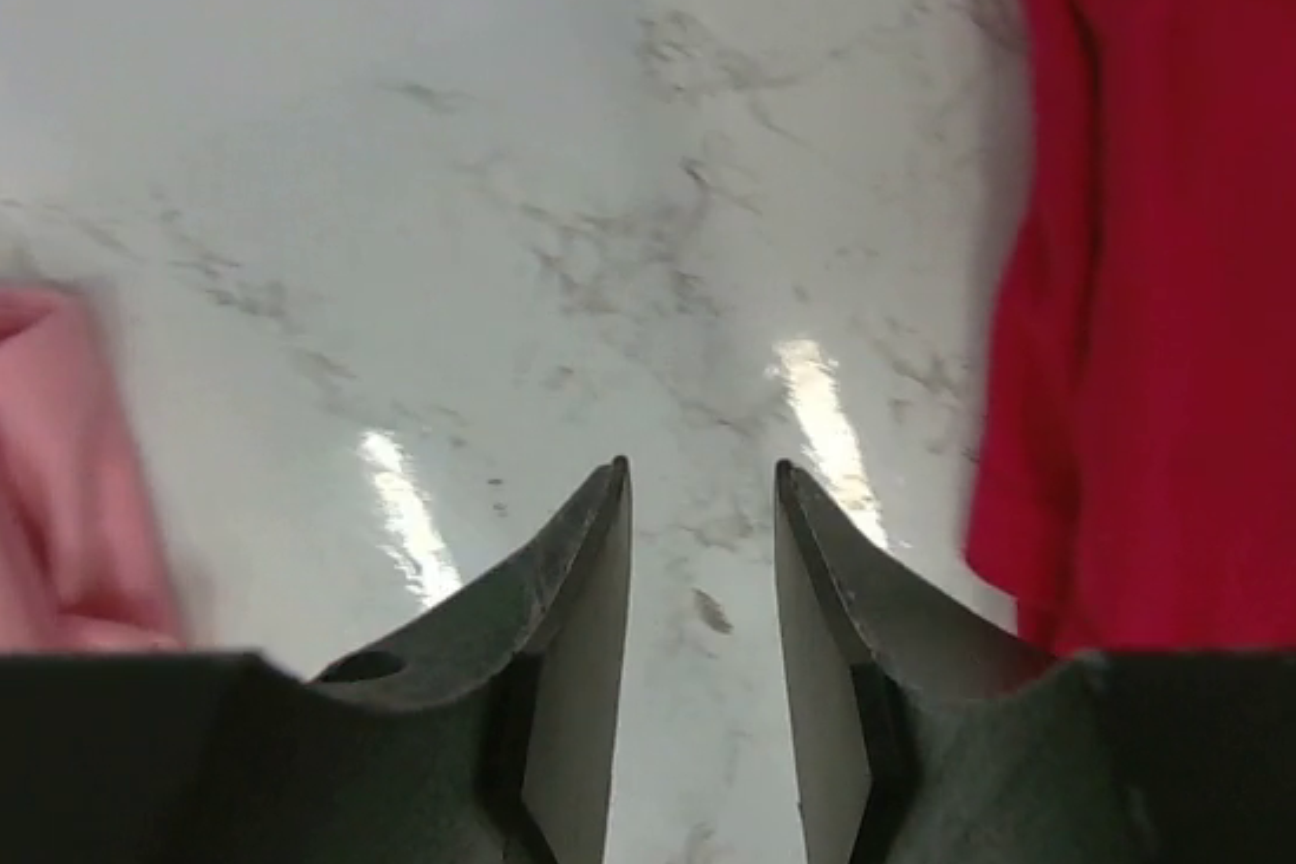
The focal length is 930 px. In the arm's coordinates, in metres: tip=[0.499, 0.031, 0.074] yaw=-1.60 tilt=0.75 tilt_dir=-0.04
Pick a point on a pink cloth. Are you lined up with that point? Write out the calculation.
Pink cloth: pixel (62, 565)
Spot straight below the gripper: (700, 427)
Error right in the picture ≈ -0.132 m
Error up in the picture ≈ -0.025 m
Picture right, in the arm's axes = (cos(yaw), sin(yaw)) = (cos(-1.60), sin(-1.60)) = (-0.029, -1.000)
Picture up, in the arm's axes = (-sin(yaw), cos(yaw)) = (1.000, -0.029)
Move = error right · picture right + error up · picture up = -0.132 · (-0.029, -1.000) + (-0.025) · (1.000, -0.029) = (-0.021, 0.133) m
New position = tip + move = (0.499, 0.031) + (-0.021, 0.133) = (0.478, 0.164) m
Length of the move = √((-0.021)² + 0.133²) = 0.135 m
Lined up (within 0.02 m)? 0.135 ≥ 0.02, so no
